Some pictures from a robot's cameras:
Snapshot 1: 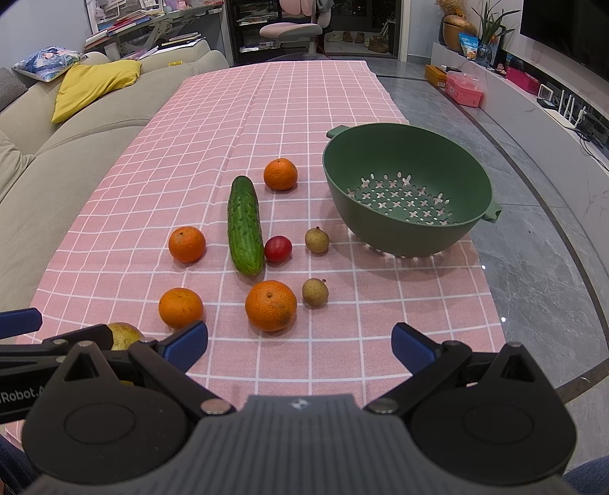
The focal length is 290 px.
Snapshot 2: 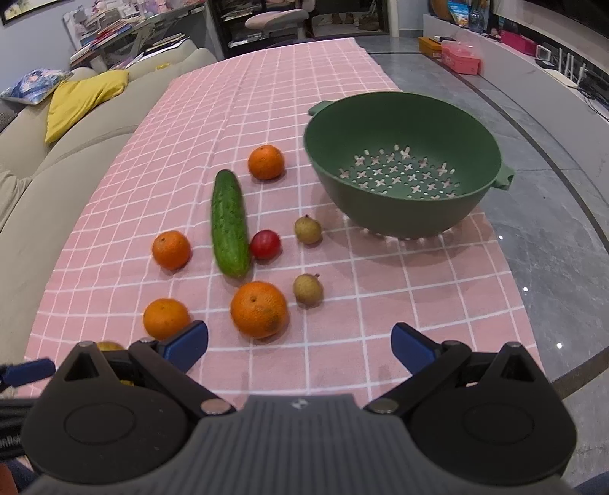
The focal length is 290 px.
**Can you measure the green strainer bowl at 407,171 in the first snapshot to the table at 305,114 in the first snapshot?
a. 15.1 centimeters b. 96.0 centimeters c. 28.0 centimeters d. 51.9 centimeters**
c

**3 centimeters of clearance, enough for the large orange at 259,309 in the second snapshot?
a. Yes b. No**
b

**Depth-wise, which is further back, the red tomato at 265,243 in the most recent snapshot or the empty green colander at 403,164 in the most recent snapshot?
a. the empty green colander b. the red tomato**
a

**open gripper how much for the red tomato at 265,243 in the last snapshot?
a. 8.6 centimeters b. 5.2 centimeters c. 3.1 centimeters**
c

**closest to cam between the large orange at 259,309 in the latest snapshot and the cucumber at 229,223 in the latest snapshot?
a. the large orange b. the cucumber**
a

